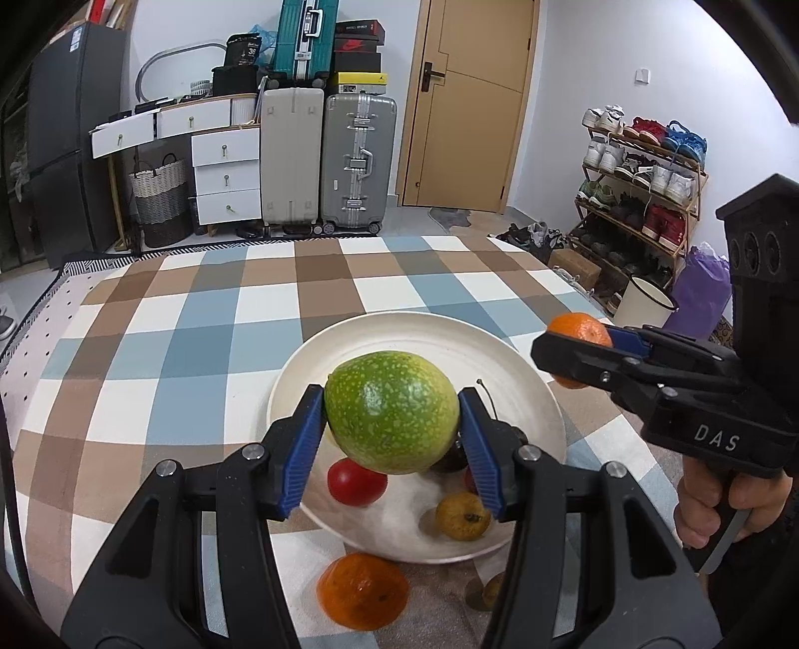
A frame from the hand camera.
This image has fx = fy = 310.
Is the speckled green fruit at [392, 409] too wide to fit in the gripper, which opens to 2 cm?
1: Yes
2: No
1
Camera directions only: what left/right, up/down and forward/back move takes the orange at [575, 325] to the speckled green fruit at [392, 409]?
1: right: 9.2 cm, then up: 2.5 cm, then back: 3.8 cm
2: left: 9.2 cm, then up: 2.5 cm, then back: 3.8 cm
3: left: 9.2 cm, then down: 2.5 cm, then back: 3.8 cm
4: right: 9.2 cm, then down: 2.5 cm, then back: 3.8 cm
3
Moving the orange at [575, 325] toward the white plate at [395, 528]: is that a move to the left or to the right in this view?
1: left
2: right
1
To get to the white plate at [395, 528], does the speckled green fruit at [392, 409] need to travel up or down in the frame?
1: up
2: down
2
